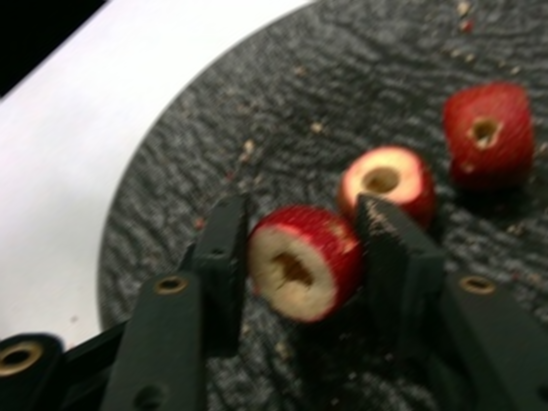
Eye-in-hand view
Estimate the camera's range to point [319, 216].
9.0 cm.
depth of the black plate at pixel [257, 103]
18.2 cm.
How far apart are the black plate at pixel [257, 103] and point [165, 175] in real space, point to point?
5.7 cm.
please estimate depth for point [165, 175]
17.7 cm.
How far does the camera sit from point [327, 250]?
8.5 cm.
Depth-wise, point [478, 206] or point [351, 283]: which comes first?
Point [351, 283].
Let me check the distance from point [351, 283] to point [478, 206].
5.4 cm.
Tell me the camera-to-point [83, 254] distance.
20.2 cm.
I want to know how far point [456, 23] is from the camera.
14.9 cm.
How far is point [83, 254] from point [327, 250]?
16.6 cm.
